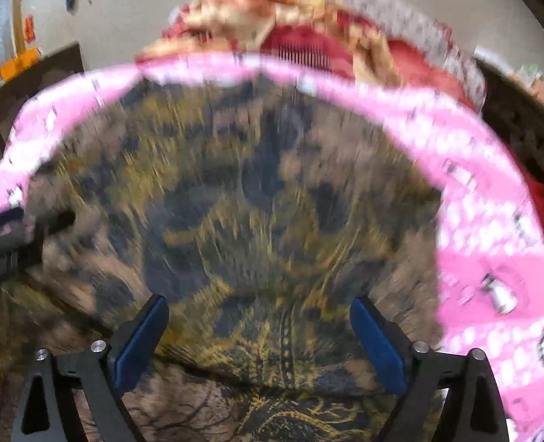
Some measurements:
Depth reading at point (327, 207)? Use a full sentence. Answer: Relative to the camera, point (327, 207) sits at a depth of 14.9 centimetres.
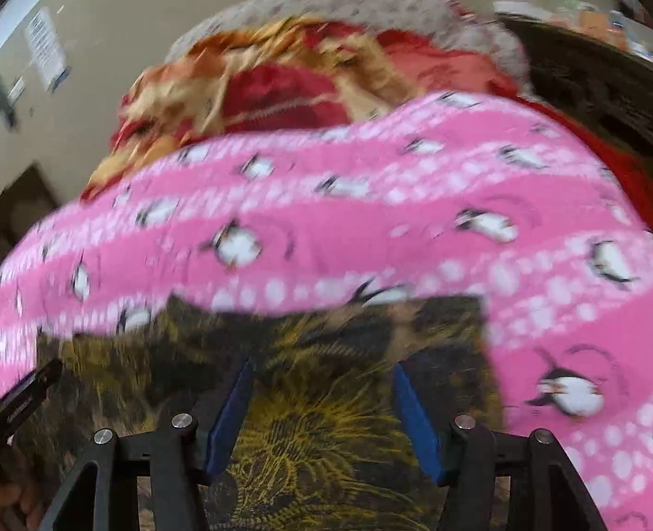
Depth reading at point (110, 379)? Use a full sentence. Answer: Relative to the camera, point (110, 379) sits at a depth of 16.1 centimetres.
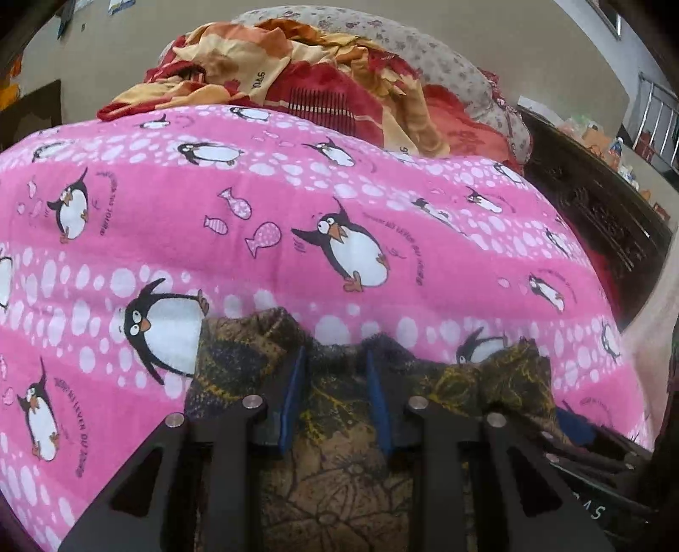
Depth reading at point (322, 224)? Use a full sentence. Answer: Relative to the camera, point (322, 224) sits at a depth of 13.3 centimetres.
